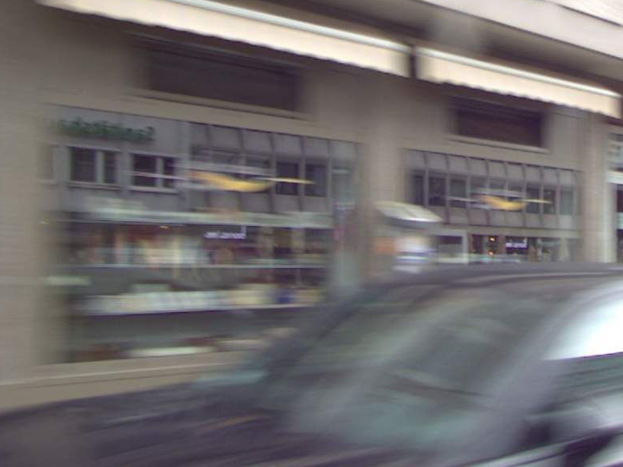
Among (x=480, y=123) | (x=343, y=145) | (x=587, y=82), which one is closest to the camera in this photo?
(x=343, y=145)

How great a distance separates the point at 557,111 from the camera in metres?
8.68

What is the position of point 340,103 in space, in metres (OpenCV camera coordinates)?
(0.28, -1.12, 7.16)

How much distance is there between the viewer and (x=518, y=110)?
856 centimetres

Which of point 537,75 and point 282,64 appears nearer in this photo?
point 282,64

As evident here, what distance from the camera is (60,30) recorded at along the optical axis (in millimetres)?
5933

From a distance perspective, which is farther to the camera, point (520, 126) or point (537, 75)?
point (520, 126)

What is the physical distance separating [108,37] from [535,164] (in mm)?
5036

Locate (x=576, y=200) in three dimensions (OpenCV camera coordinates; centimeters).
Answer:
(310, -38, 902)

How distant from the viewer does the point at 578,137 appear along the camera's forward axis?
8844 mm

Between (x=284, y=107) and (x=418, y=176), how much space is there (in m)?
5.12

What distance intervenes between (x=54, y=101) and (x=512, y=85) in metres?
4.23

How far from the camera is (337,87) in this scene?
712cm

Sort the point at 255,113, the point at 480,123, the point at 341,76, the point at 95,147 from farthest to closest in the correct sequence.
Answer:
the point at 95,147 → the point at 480,123 → the point at 341,76 → the point at 255,113

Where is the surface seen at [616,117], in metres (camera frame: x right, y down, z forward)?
(4.02, -1.48, 10.11)

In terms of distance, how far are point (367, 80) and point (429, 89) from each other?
741 mm

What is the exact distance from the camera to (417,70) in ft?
24.9

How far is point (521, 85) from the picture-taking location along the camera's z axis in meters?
7.82

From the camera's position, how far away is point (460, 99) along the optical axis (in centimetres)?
814

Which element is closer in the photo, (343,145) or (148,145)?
(343,145)

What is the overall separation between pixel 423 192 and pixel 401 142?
4.06 metres

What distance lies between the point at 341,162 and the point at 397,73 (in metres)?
0.97

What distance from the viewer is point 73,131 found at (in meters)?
12.5
